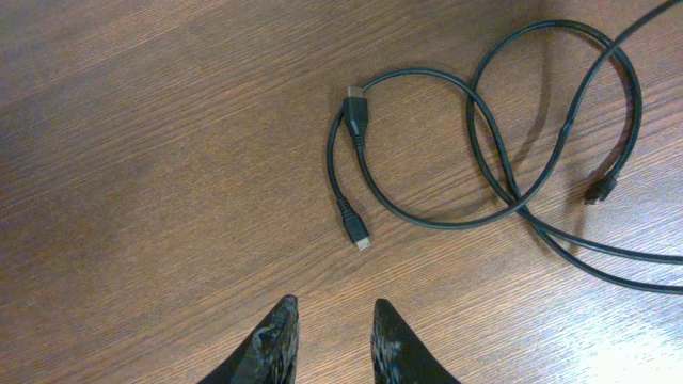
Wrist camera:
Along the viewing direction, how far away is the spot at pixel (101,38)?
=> The camera is 13.0 in from the spot at pixel (101,38).
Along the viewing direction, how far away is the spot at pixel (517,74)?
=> The camera is 11.7 in from the spot at pixel (517,74).
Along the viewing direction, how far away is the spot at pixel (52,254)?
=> The camera is 12.0 in from the spot at pixel (52,254).
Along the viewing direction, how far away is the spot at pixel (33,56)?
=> The camera is 13.1 in from the spot at pixel (33,56).
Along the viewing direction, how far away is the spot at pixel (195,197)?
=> The camera is 11.9 in from the spot at pixel (195,197).
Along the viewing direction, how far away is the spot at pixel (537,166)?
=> The camera is 11.2 in from the spot at pixel (537,166).
